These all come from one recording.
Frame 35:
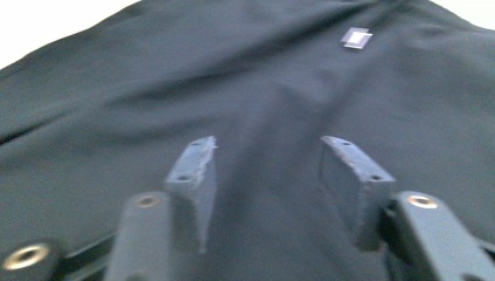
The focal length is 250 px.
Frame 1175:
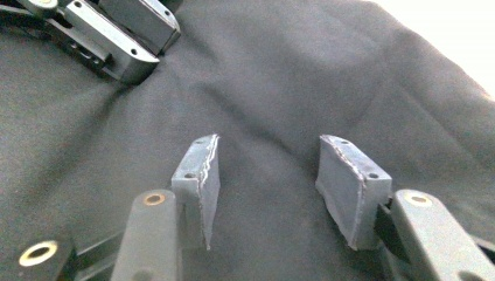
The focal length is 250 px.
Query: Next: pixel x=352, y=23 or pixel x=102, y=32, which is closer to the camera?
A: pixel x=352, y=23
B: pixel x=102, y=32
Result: B
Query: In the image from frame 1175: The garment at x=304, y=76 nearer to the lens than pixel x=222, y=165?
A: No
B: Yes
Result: A
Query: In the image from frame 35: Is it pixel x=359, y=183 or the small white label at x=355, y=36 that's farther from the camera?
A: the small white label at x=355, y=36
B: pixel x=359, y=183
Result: A
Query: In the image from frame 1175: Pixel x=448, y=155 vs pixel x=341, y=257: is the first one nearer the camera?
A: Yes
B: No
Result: B
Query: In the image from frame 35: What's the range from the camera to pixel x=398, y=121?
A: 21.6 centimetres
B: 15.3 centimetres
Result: A
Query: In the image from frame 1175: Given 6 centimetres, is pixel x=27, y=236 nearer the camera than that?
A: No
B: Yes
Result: A
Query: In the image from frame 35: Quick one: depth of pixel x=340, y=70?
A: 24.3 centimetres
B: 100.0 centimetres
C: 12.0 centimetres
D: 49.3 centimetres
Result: A
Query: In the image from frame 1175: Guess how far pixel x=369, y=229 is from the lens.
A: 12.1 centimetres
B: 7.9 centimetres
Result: B
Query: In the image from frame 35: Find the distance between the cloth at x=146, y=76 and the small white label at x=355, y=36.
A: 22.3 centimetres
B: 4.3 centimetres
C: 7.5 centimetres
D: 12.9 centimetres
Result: A
